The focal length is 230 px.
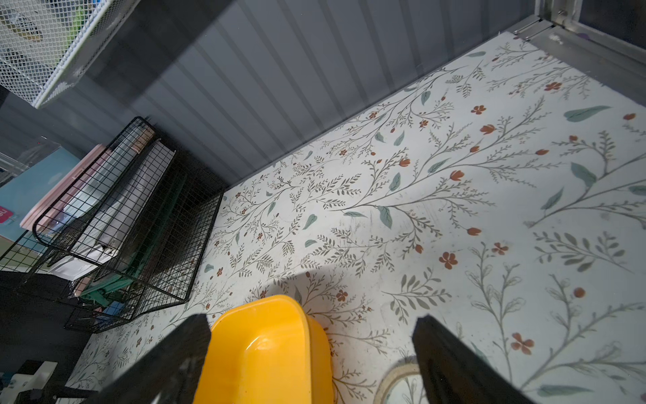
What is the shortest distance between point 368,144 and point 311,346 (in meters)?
0.31

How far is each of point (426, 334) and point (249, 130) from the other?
0.54 m

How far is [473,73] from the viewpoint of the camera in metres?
0.36

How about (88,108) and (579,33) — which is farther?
(88,108)

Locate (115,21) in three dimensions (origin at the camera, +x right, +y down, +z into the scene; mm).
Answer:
(-325, -270, 371)

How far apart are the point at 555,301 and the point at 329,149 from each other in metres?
0.37

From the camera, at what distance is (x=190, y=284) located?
47.0cm

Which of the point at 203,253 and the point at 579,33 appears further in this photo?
the point at 203,253

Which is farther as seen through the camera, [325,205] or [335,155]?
[335,155]

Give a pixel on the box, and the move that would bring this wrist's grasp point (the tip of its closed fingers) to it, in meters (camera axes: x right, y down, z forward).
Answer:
(266, 352), offset (-0.061, 0.136, 0.197)

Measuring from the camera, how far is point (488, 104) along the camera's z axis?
12.39 inches

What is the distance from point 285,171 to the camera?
515 mm

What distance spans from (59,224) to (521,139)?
2.539 ft

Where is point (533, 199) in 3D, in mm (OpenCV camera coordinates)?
(223, 1, 228)

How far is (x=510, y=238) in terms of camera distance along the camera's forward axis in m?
0.22

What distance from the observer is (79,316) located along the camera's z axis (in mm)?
595

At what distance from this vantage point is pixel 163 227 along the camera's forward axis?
0.50m

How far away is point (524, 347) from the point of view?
7.09 inches
